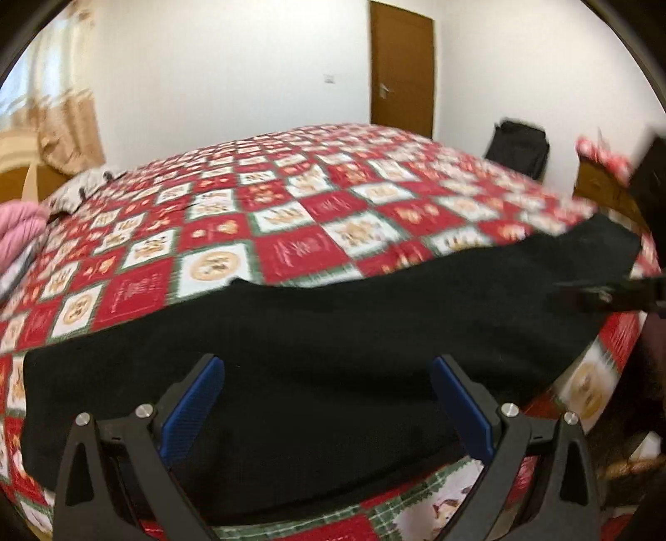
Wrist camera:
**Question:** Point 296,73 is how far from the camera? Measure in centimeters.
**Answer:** 168.2

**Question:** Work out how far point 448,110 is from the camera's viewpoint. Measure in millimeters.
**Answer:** 2163

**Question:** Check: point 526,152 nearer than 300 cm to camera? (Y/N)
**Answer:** Y

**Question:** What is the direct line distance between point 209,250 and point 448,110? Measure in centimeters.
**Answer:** 311.4

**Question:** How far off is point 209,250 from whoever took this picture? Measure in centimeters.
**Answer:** 27.1

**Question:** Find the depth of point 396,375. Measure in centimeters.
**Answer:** 13.7

